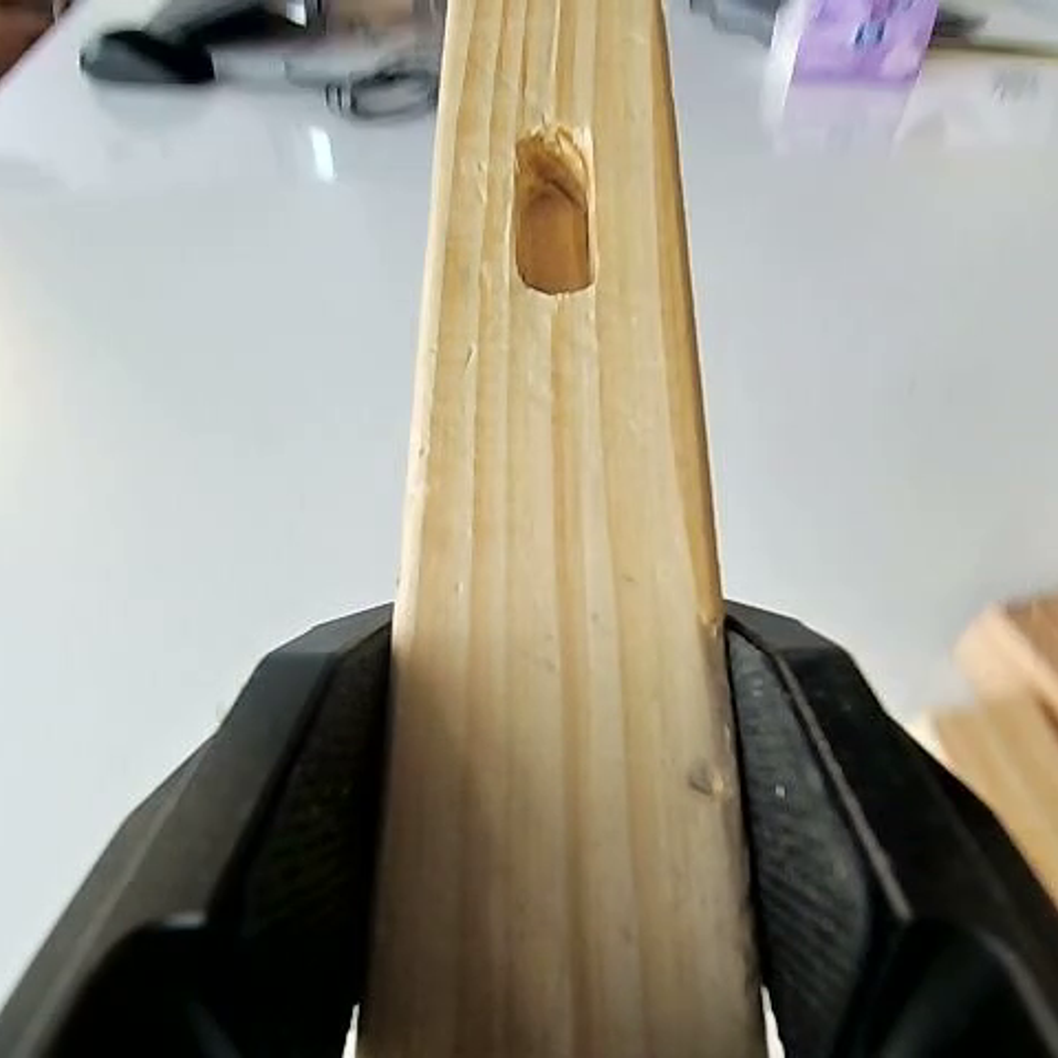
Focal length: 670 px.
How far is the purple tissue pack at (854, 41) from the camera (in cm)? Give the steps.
Real size ≈ 13.5 cm
Edge pixels: (772, 41), (929, 41)
Apparent size = 929 − 772 = 157 px
Depth = focal length × real size / apparent size = 670 × 13.5 / 157 = 57.6 cm
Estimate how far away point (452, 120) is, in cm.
11.0
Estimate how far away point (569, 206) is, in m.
0.108
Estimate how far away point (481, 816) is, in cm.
7.3
